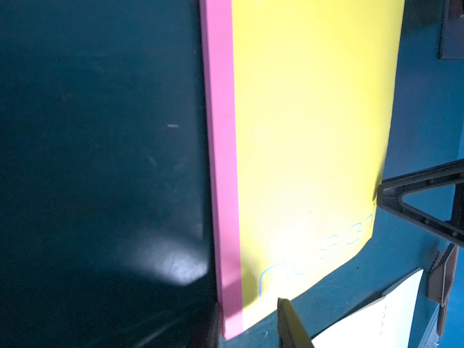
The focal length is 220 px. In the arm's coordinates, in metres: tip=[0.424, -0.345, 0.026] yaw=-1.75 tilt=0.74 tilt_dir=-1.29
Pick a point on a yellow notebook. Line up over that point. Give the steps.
Yellow notebook: pixel (302, 29)
Spot straight below the gripper: (242, 291)
Offset right in the picture ≈ 0.028 m
Offset up in the picture ≈ 0.108 m
Picture right, in the arm's axes = (cos(yaw), sin(yaw)) = (cos(-1.75), sin(-1.75)) = (-0.178, -0.984)
Picture up, in the arm's axes = (-sin(yaw), cos(yaw)) = (0.984, -0.178)
Move = offset right × picture right + offset up × picture up = 0.028 × (-0.178, -0.984) + 0.108 × (0.984, -0.178) = (0.101, -0.047) m
Goal = tip + move = (0.424, -0.345) + (0.101, -0.047) = (0.525, -0.392) m
Distance to move = √(0.101² + (-0.047)²) = 0.111 m
Already lined up (within 0.02 m)? 0.111 ≥ 0.02, so no
